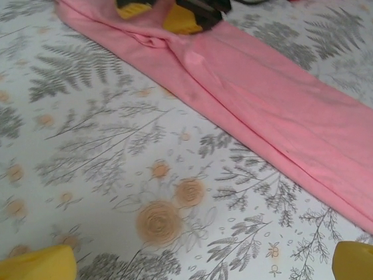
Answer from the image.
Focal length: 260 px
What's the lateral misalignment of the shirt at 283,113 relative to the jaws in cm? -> 10.1 cm to the right
